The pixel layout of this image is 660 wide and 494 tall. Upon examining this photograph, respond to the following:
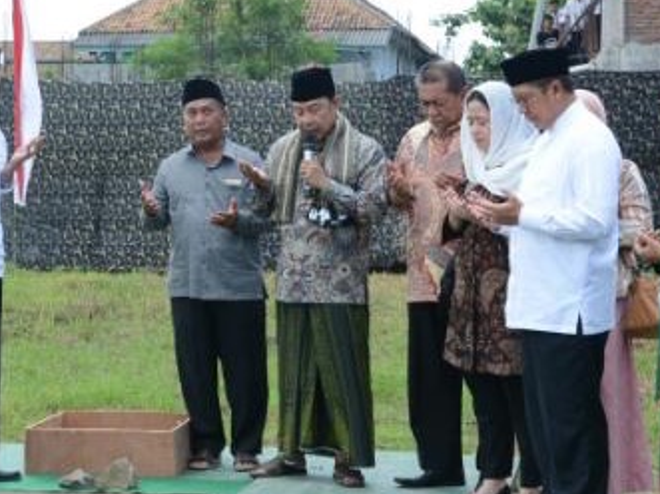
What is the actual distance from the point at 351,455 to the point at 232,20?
75.1 ft

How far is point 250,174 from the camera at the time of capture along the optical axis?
23.2 feet

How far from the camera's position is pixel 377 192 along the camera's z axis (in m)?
6.93

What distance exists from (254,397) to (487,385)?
4.20 ft

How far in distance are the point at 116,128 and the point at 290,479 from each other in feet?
28.2

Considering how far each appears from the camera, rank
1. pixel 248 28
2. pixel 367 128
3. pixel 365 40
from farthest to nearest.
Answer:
pixel 365 40 > pixel 248 28 > pixel 367 128

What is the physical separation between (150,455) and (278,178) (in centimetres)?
129

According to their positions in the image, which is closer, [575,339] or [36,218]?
[575,339]

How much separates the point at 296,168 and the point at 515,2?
98.1 ft

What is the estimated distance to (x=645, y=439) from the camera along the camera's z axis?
6.69 m

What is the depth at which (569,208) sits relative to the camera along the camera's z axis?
5.55m

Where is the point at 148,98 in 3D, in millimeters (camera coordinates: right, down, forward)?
(-1627, -1334, 15296)

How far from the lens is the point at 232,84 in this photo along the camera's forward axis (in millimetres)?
15364

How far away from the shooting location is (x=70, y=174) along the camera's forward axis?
50.8 ft

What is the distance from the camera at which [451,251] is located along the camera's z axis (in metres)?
6.53

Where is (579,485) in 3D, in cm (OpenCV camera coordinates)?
(80, 77, 564)

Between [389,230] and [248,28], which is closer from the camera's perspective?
[389,230]

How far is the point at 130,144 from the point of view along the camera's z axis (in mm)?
15316

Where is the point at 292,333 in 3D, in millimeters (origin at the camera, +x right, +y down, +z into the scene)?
(-157, 356, 7059)

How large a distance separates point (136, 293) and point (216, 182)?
23.2 feet

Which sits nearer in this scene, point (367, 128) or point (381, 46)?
point (367, 128)

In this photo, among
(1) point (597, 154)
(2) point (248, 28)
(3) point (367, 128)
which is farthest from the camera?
(2) point (248, 28)

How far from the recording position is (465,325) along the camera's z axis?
6377mm
